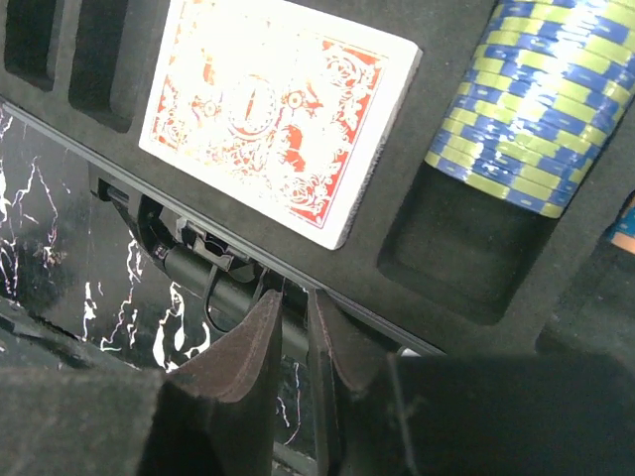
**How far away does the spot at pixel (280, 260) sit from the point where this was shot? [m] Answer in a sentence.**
The camera is 0.150 m from the spot at pixel (280, 260).

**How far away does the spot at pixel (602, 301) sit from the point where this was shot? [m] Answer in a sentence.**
The camera is 0.128 m from the spot at pixel (602, 301).

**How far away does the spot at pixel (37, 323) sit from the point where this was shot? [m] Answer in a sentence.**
The camera is 0.311 m from the spot at pixel (37, 323).

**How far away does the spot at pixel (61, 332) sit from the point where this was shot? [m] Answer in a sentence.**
The camera is 0.301 m from the spot at pixel (61, 332).

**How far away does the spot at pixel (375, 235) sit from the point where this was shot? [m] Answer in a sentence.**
The camera is 0.132 m from the spot at pixel (375, 235).

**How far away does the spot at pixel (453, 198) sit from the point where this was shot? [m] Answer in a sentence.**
The camera is 0.135 m from the spot at pixel (453, 198).

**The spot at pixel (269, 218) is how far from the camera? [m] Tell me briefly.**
About 0.147 m.

